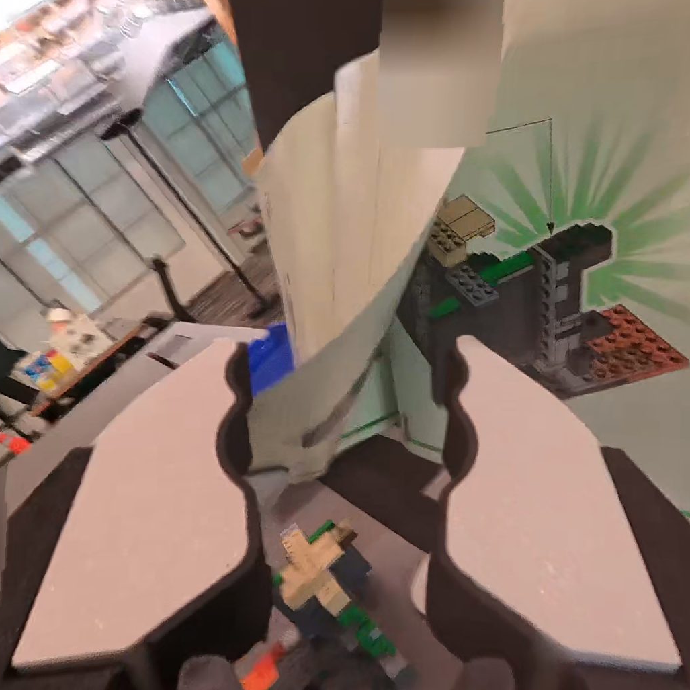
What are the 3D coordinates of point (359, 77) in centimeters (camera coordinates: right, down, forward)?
(0.6, -11.5, 24.5)

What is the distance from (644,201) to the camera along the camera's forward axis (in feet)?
0.538

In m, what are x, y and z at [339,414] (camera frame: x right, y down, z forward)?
(-0.002, 0.024, 0.175)

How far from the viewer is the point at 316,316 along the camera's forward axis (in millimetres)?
297

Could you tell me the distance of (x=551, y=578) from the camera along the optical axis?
6.8 centimetres

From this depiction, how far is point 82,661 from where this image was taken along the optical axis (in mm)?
59

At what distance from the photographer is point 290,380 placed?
0.153m

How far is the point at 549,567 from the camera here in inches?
2.73

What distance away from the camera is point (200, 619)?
0.065m

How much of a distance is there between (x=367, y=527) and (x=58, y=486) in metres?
0.490

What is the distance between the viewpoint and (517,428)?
95 millimetres

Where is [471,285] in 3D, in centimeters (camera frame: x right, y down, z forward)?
(5.1, -2.2, 21.8)

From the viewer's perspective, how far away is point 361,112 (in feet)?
0.799
